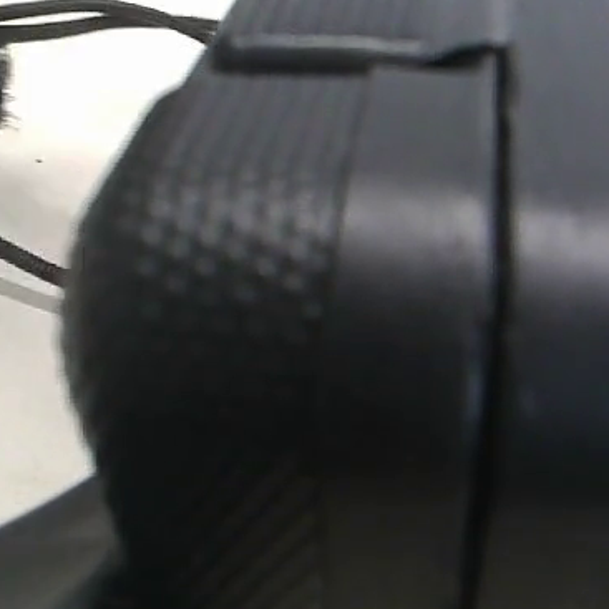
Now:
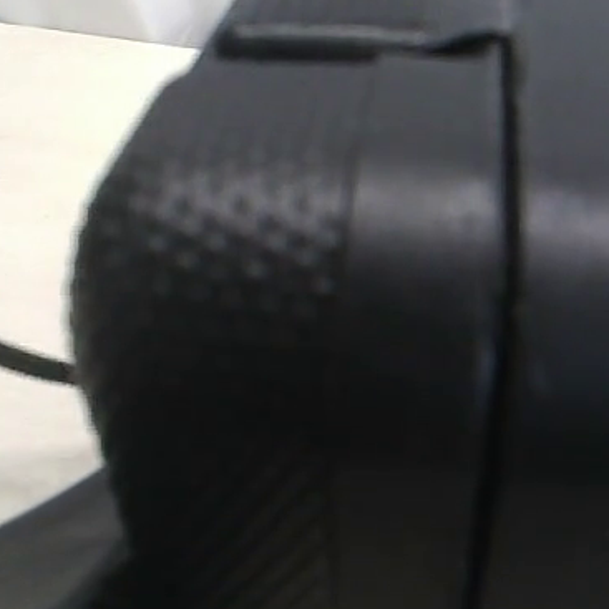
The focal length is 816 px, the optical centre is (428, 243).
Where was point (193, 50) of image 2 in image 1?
hidden
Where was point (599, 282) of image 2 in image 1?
moved
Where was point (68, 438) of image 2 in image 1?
hidden
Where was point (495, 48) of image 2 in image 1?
moved
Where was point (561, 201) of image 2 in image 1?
moved
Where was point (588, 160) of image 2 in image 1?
moved
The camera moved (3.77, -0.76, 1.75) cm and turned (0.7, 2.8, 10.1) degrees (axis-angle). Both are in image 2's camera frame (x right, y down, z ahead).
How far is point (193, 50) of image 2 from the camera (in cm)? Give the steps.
Same point in image 1: hidden, so can't triangulate
Depth by eye ≈ 56.8 cm
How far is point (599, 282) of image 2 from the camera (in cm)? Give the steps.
Same point in image 1: it moved, so can't triangulate
Depth by eye ≈ 4.9 cm
